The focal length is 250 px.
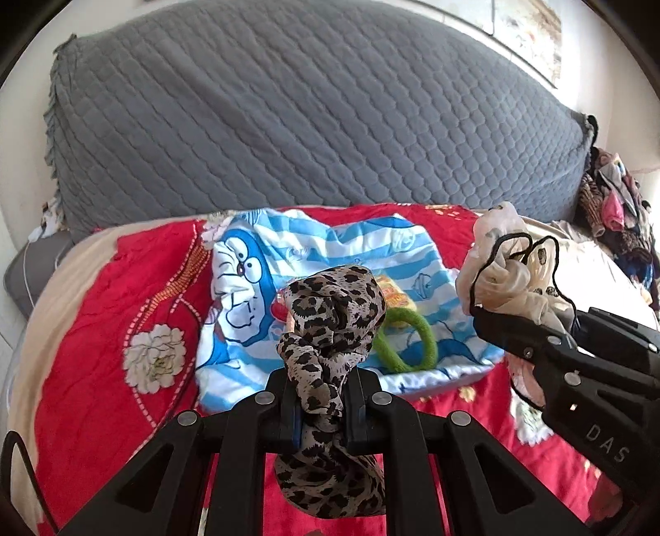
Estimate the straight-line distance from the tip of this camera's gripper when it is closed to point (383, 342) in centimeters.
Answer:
14.7

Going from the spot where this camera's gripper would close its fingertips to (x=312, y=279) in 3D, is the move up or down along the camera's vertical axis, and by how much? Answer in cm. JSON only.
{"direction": "up", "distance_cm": 3.6}

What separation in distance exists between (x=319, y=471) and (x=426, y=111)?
692 millimetres

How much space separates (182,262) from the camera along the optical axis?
0.36m

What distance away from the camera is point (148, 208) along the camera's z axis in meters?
0.47

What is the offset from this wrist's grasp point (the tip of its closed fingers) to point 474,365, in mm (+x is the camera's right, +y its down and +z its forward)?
(150, 48, 86)

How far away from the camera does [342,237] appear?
34.8 cm

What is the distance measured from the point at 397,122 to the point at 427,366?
0.54 m

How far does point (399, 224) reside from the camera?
13.18 inches

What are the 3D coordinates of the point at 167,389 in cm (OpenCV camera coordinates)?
(-17.0, 11.5, 21.7)

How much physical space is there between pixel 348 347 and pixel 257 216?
0.836 feet

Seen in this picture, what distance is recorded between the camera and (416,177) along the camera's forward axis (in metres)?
0.59

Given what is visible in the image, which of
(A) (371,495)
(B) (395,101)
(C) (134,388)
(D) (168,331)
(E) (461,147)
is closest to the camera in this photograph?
(A) (371,495)

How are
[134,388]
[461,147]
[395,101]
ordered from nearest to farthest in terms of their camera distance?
[134,388] → [395,101] → [461,147]

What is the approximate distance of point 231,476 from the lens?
0.150ft

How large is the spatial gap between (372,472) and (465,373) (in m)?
0.19

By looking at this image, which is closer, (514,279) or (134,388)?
(514,279)

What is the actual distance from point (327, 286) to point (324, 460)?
2.60 inches

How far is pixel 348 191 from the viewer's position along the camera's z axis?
57.4cm

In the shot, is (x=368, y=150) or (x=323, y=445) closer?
(x=323, y=445)

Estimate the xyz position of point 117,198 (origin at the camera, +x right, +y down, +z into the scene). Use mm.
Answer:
(-495, -200, 427)

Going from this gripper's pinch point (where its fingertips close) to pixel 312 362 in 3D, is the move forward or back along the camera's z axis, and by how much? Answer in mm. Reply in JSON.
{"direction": "back", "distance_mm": 45}

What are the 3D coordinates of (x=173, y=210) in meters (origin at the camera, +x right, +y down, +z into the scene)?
(-0.352, -0.166, 0.496)

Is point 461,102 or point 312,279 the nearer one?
point 312,279

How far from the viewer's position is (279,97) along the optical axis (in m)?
0.42

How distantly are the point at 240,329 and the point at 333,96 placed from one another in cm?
49.6

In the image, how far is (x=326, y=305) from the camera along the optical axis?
9.6 centimetres
